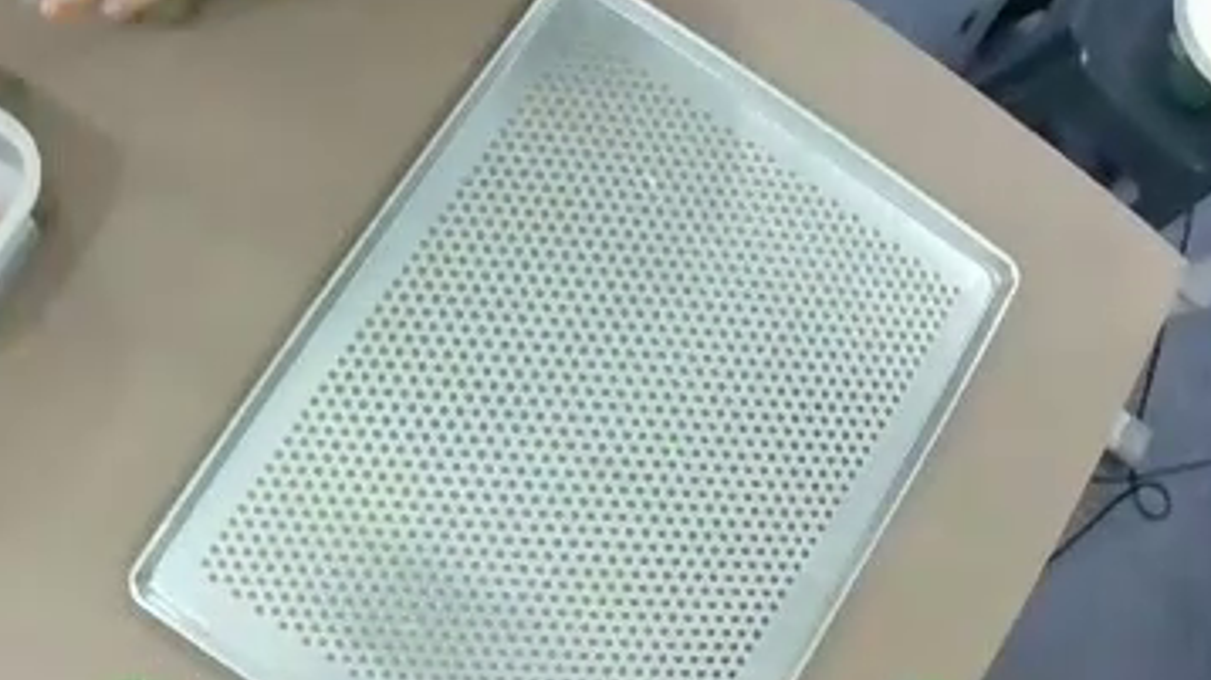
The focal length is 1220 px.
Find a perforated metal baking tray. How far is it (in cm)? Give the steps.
Position in the image: (536, 519)
Endpoints: (339, 269), (837, 602)
Size in the image = √((837 - 339)² + (602 - 269)²) = 599 px
Physical size ≈ 30.7 cm
Depth = focal length · physical size / size in the image = 1220 · 30.7 / 599 = 62.5 cm
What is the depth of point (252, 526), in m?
0.589
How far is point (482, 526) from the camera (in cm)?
60.2
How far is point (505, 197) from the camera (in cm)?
62.6
